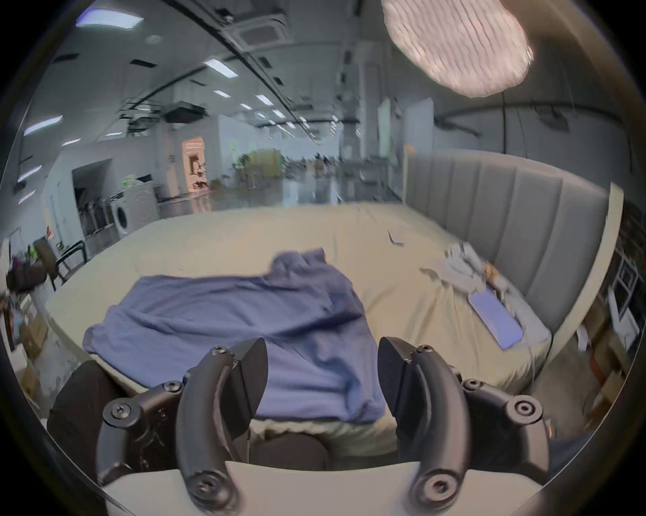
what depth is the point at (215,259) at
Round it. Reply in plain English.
In camera coordinates, the point at (215,259) has a depth of 2 feet.

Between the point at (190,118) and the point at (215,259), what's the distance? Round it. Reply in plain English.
The estimated distance from the point at (215,259) to the point at (190,118) is 27 feet.

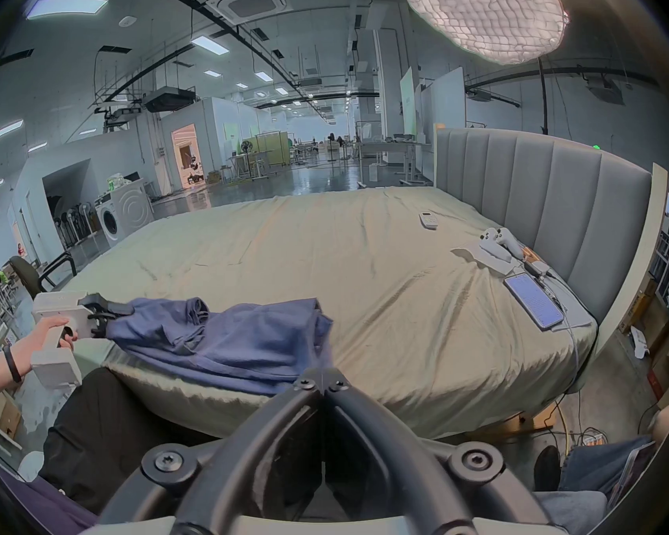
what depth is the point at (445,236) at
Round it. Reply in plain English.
In camera coordinates, the point at (445,236) has a depth of 2 feet.

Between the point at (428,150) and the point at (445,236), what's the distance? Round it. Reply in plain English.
The estimated distance from the point at (445,236) to the point at (428,150) is 12 feet.

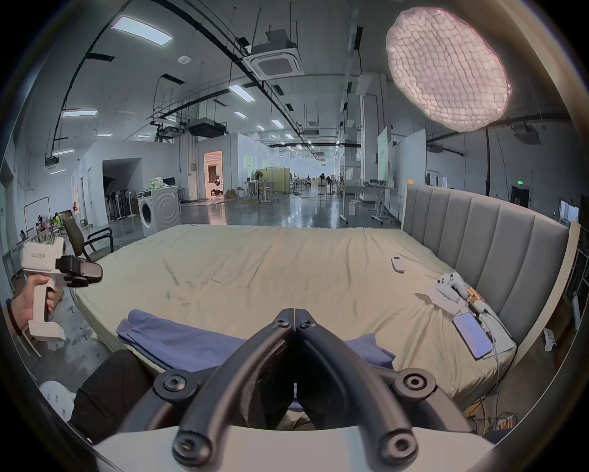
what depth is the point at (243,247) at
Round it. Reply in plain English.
In camera coordinates, the point at (243,247) has a depth of 3 feet.

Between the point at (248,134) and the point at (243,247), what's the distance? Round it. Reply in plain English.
The estimated distance from the point at (243,247) to the point at (248,134) is 27 feet.

